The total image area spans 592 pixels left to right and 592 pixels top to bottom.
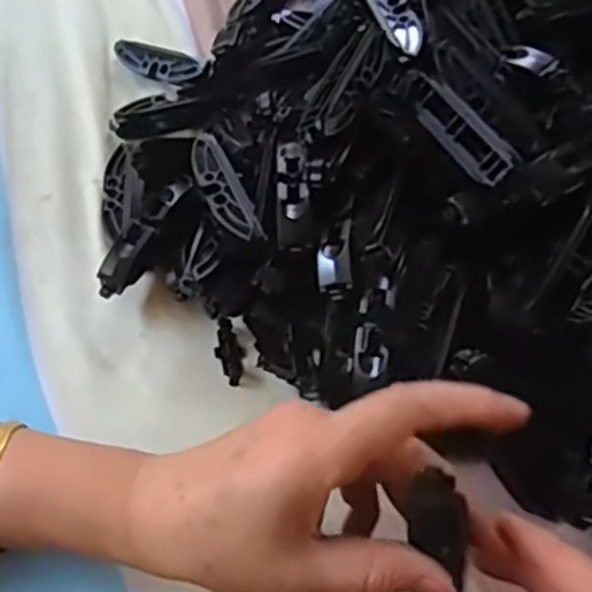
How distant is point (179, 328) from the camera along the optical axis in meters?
0.38

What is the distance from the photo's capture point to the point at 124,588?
0.32m

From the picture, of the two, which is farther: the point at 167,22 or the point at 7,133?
the point at 167,22

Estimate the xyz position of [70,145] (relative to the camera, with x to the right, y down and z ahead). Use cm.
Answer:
(-13.9, -9.3, 44.5)

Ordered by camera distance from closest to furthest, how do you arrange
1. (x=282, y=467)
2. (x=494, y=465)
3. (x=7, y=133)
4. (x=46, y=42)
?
(x=282, y=467), (x=494, y=465), (x=7, y=133), (x=46, y=42)

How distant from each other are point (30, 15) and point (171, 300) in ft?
0.84

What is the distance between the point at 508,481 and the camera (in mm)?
363

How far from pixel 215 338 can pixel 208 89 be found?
0.541ft

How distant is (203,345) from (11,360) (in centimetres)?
9.9

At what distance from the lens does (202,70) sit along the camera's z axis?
17.83 inches

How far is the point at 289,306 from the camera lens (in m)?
0.39

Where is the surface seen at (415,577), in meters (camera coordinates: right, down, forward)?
(0.038, 0.095, 0.265)

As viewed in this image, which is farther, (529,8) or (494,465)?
(529,8)

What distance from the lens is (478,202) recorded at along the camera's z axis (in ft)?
1.20

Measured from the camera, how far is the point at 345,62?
0.39 m

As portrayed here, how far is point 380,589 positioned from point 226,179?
0.20m

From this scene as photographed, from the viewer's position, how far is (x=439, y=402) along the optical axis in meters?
0.26

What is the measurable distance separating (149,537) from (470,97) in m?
0.26

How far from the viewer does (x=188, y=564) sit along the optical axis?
10.25 inches

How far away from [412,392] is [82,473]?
126 mm

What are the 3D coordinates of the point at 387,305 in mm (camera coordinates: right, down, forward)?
(38, 4, 356)

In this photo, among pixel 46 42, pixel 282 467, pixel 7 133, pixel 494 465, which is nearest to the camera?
pixel 282 467
